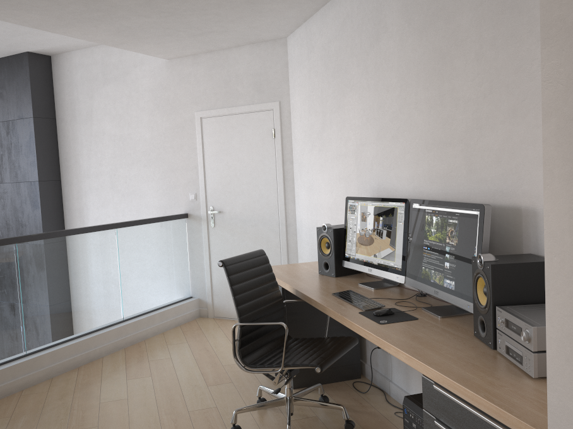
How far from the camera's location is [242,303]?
310 centimetres

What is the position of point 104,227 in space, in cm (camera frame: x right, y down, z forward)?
(-158, 11, 481)

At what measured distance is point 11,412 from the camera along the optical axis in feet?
11.8

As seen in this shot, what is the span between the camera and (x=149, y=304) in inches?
210

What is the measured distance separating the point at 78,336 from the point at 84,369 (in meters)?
0.31

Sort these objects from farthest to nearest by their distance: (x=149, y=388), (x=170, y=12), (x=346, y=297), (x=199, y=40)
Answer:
(x=199, y=40)
(x=170, y=12)
(x=149, y=388)
(x=346, y=297)

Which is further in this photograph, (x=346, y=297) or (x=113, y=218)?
(x=113, y=218)

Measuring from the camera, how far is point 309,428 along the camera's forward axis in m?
3.19

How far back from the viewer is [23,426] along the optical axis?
11.1ft

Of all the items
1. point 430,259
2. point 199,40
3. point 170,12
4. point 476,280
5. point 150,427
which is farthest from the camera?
point 199,40

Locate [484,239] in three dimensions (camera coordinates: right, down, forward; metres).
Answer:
(0.81, 0.10, 2.32)

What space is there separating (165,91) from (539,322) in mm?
4803

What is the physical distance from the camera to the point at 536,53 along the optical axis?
2.19 meters

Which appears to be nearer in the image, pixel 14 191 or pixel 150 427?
pixel 150 427

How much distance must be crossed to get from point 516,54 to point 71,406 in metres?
3.32

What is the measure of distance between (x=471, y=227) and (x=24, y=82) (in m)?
5.71

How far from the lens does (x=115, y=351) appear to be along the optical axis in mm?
4793

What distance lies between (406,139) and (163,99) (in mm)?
3414

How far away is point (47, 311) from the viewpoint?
4.32 meters

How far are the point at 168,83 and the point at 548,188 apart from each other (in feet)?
16.4

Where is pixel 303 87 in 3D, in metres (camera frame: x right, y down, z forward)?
(0.15, -1.08, 4.79)

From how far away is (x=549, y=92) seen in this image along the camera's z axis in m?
1.34

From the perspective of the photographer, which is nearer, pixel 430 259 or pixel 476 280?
pixel 476 280
